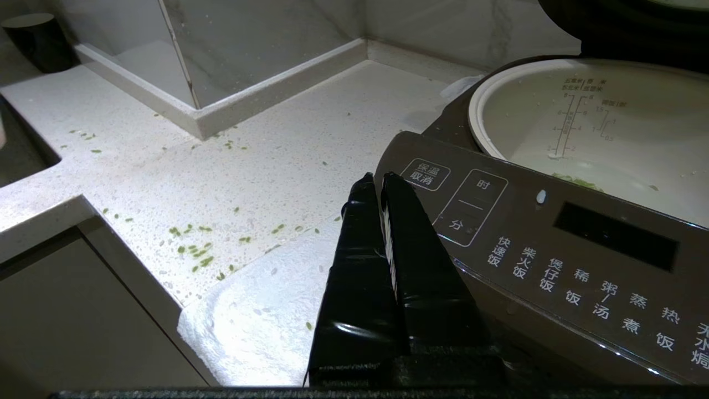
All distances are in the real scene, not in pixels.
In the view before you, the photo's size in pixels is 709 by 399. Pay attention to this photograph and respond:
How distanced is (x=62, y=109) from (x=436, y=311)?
0.82 metres

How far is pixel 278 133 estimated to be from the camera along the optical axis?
57.9 centimetres

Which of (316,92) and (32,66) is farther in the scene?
(32,66)

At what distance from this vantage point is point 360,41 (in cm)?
76.2

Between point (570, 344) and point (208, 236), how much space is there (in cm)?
38.6

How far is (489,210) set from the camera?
0.17 metres

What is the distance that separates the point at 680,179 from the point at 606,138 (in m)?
0.07

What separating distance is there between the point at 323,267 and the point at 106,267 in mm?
419

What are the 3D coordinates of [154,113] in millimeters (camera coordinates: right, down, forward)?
(-356, -161, 631)

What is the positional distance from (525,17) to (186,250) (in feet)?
1.94

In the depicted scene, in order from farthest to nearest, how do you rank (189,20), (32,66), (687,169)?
1. (32,66)
2. (189,20)
3. (687,169)

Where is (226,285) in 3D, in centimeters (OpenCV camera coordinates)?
(-13.2, 8.1, 36.6)

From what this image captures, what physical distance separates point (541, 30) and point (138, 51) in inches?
25.24

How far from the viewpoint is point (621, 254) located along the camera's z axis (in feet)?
0.47

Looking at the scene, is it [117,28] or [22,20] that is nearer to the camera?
[117,28]

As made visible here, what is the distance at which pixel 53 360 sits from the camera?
1.925 ft

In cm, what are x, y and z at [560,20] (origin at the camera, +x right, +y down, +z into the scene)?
(19.8, -17.9, 34.7)

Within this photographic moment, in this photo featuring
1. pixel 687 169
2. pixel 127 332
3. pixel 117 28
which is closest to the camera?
pixel 687 169

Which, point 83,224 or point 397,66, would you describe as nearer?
point 83,224

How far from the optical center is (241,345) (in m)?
0.32

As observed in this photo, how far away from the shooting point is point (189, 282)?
37.7 centimetres

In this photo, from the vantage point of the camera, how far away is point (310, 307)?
0.34 m

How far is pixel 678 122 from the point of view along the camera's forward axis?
1.071 ft
